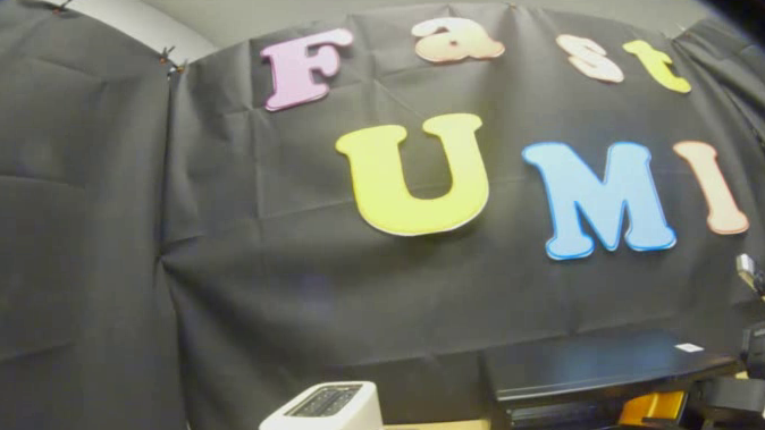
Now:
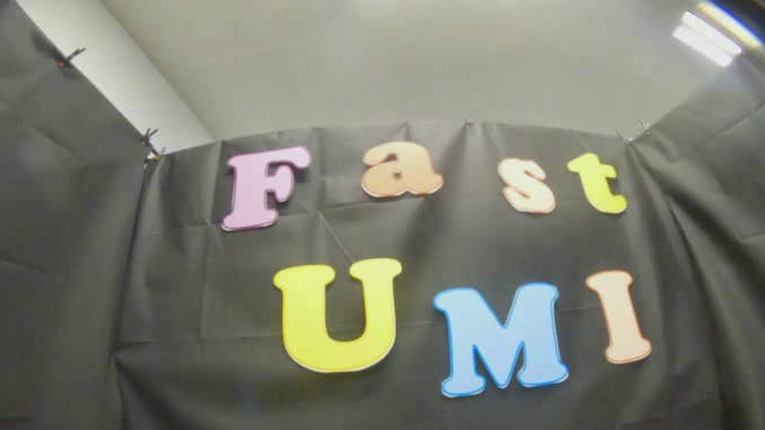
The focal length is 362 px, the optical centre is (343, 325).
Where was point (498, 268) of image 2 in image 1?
[582, 128]
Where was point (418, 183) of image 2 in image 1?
[478, 49]
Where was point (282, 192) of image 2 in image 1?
[328, 68]
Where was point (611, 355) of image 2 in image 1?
[713, 224]
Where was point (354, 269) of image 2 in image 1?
[428, 125]
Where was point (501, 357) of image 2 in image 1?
[605, 217]
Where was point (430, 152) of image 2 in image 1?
[482, 25]
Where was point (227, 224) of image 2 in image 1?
[272, 104]
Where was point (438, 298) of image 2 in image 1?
[528, 152]
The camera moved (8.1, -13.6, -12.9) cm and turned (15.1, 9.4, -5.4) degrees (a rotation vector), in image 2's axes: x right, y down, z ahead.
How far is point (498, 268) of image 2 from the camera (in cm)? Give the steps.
In image 1: (582, 128)
Lens distortion: too large to triangulate
Depth: about 99.3 cm
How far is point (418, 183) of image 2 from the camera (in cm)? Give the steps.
In image 1: (478, 49)
Lens distortion: too large to triangulate
Depth: about 110.9 cm
